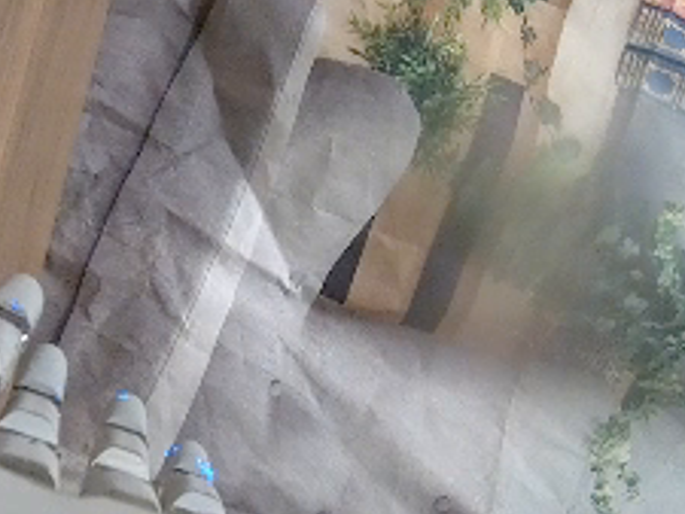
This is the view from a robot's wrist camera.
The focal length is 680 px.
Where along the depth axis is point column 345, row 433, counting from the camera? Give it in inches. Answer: I'd say 21.0in.
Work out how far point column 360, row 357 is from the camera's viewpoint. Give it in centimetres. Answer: Close to 54.8cm.
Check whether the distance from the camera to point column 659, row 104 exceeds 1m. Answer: No
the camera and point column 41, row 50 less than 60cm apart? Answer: Yes
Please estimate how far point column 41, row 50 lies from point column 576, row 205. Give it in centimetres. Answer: Roughly 41.4cm in a straight line.
